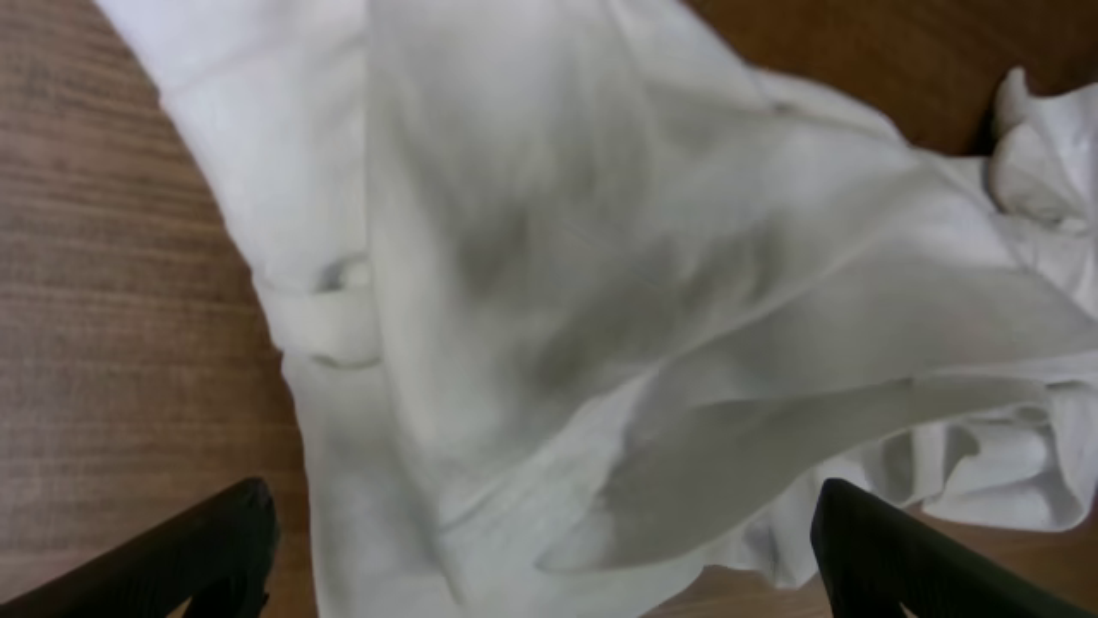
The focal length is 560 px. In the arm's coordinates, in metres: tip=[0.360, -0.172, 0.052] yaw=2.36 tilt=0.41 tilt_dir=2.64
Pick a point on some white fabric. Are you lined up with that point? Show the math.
White fabric: pixel (649, 301)
Where the gripper would land: (493, 423)
Gap right in the picture ≈ 0.038 m
Gap up in the picture ≈ 0.022 m
Picture right, in the arm's axes = (cos(yaw), sin(yaw)) = (cos(2.36), sin(2.36)) = (-0.710, 0.704)
Picture up, in the arm's axes = (-sin(yaw), cos(yaw)) = (-0.704, -0.710)
Move = gap right × picture right + gap up × picture up = 0.038 × (-0.710, 0.704) + 0.022 × (-0.704, -0.710) = (-0.042, 0.011) m
Goal = tip + move = (0.360, -0.172) + (-0.042, 0.011) = (0.318, -0.161) m
Length of the move = √((-0.042)² + 0.011²) = 0.043 m
Lined up (within 0.02 m)? 0.043 ≥ 0.02, so no
